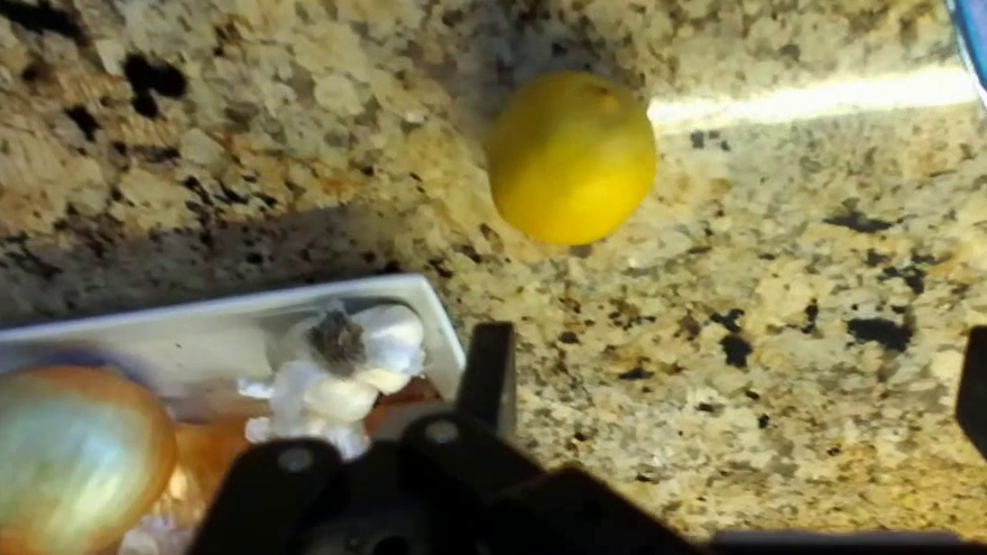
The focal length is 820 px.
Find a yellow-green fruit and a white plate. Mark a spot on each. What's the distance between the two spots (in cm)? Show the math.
Yellow-green fruit: pixel (570, 146), depth ≈ 26.1 cm
White plate: pixel (186, 344), depth ≈ 38.2 cm
Offset across the image ≈ 19.4 cm
Depth offset = 38.2 - 26.1 = 12.1 cm
Distance = √(offset across the image² + depth offset²) = √(19.4² + 12.1²) = 22.9 cm
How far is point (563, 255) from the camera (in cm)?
35.4
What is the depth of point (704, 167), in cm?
32.2
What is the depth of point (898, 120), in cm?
30.6
